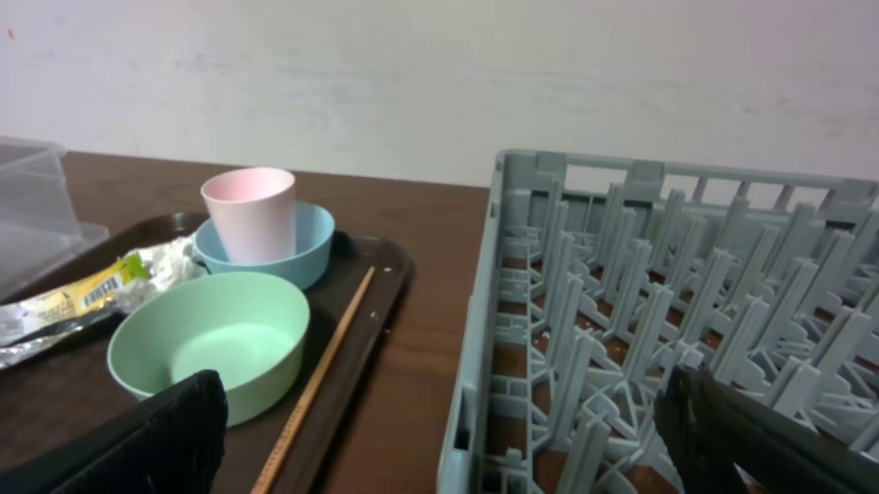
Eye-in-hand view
[INFO] left or right from the gripper to the chopstick: left
[INFO] the chopstick height off gripper centerline, wrist view (inches; positive means down): 6
[INFO] distance from fingertips to the black tray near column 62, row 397 (inches): 13
[INFO] the mint-green bowl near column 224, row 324 left or right of hand: left
[INFO] fingertip approach offset of the mint-green bowl (inches): 8
[INFO] the chopstick depth value (inches): 10
